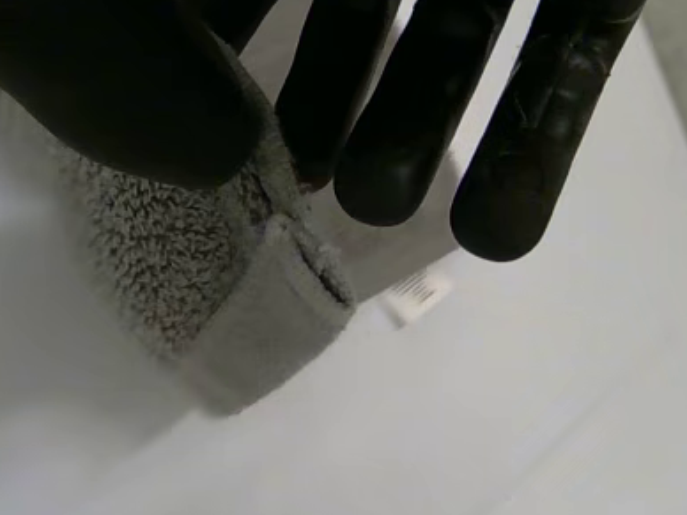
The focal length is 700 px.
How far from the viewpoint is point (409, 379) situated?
0.367m

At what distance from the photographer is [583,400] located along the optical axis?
47.1cm

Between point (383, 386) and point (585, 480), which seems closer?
point (383, 386)

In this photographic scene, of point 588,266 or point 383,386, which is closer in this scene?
point 383,386

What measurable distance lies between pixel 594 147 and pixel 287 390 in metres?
0.362

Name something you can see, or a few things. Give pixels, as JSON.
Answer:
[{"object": "small white label", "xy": [418, 294]}]

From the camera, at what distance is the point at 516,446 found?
0.416 meters

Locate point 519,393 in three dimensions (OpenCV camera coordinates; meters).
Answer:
(0.103, 0.080, 0.426)

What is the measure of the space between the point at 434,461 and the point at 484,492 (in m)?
0.043

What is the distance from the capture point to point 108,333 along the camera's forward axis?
257mm

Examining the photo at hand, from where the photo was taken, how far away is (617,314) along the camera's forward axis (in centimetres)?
52.1

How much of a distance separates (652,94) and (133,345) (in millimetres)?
585

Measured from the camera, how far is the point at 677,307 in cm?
59.4

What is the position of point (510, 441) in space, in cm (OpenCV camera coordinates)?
(9.5, 10.6, 41.3)

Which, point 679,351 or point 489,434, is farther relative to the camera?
point 679,351

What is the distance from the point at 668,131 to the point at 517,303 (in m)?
0.340

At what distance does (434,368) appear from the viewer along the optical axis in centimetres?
38.0

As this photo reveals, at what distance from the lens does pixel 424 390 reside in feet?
1.222
